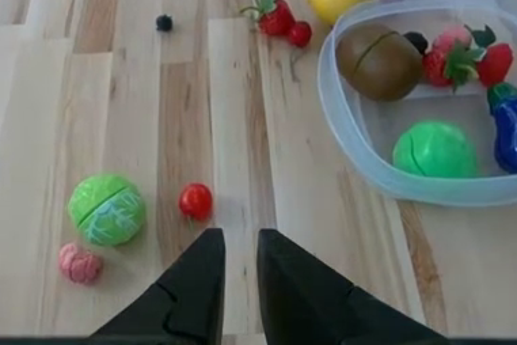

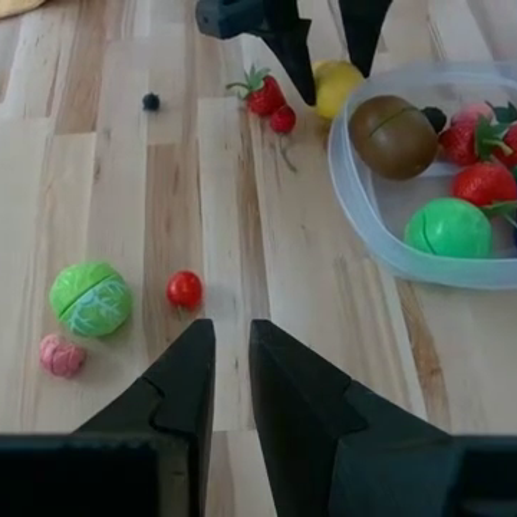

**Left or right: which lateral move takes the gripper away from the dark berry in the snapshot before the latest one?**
right

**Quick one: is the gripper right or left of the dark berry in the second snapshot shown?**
right

